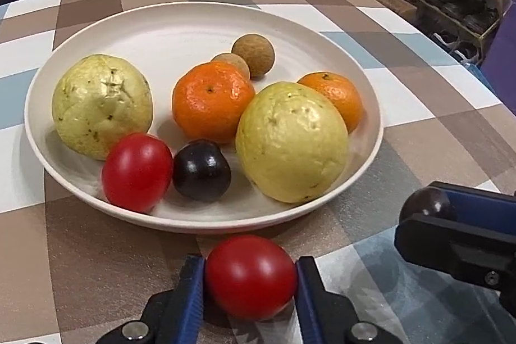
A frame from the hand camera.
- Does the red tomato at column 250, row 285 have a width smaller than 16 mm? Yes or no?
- No
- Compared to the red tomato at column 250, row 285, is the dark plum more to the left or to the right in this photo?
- Right
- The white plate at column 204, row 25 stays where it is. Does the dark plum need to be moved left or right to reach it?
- Left
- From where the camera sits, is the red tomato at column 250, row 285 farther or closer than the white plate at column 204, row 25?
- Closer
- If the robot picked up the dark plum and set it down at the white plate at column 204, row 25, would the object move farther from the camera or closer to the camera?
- Farther
